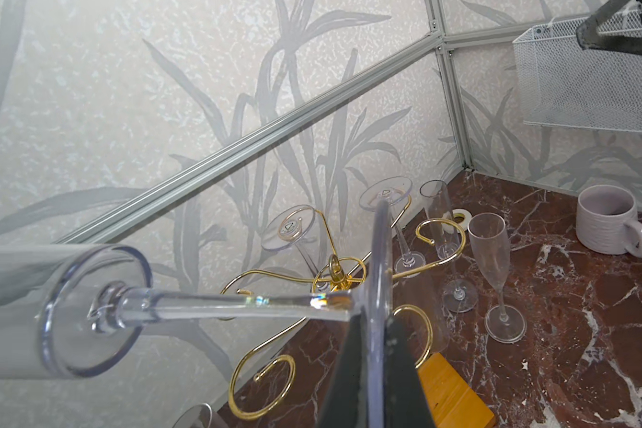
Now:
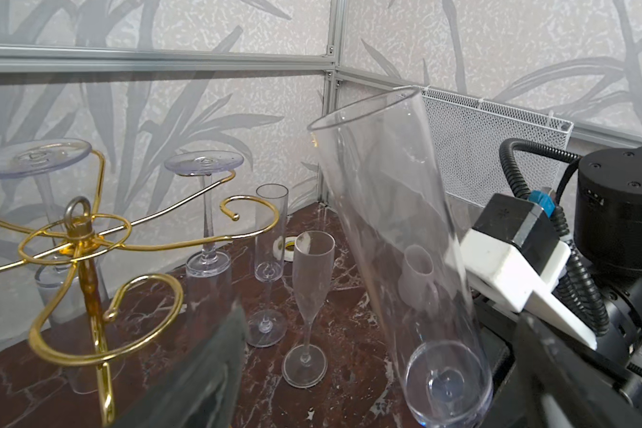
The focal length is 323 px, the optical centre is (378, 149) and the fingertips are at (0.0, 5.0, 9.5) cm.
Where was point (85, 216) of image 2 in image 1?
[337, 265]
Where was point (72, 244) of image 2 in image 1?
[338, 286]
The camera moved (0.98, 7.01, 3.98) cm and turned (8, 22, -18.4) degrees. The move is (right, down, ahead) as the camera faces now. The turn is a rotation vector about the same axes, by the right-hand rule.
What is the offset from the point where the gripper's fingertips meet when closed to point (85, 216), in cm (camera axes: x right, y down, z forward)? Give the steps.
Match in image 1: (337, 265)
Lens distortion: small, but non-square pixels can throw off triangulation
Depth by eye ≈ 22.3 cm
Right of the camera ≈ -20.3 cm
Down from the camera ≈ 4.3 cm
Offset = (right, down, depth) - fingertips = (-20.3, 4.3, 22.3) - (0.0, 5.0, 9.5) = (-20.3, -0.7, 12.8) cm
Between the fingers? no
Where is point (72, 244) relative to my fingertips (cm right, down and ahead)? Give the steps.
Match in image 1: (338, 286)
Lens distortion: small, but non-square pixels can throw off triangulation
Depth by eye ≈ 21.6 cm
Right of the camera ≈ -20.6 cm
Down from the camera ≈ 6.0 cm
Offset = (right, down, depth) - fingertips = (-20.6, 6.0, 21.6) - (0.0, 5.0, 9.5) = (-20.6, 1.0, 12.1) cm
Between the fingers? no
